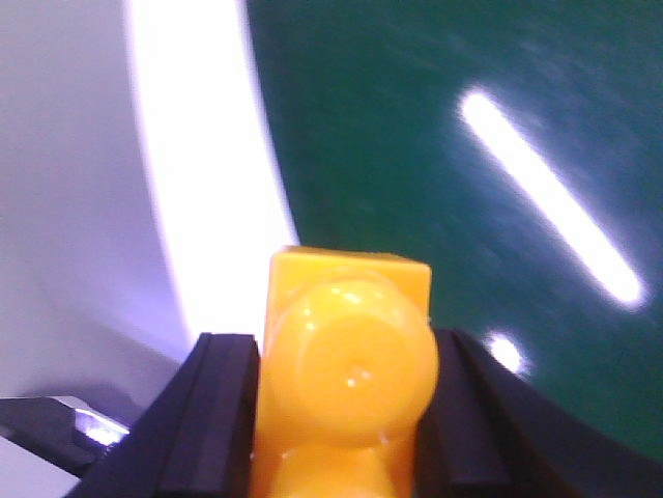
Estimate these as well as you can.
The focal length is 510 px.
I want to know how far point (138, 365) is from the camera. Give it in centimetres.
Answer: ~111.2 centimetres
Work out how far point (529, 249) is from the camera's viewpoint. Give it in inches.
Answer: ~12.1 inches
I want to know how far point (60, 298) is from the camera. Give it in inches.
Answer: ~45.4 inches
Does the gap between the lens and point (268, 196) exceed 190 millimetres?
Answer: Yes
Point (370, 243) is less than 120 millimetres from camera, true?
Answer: No
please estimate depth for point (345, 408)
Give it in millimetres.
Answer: ~88 millimetres
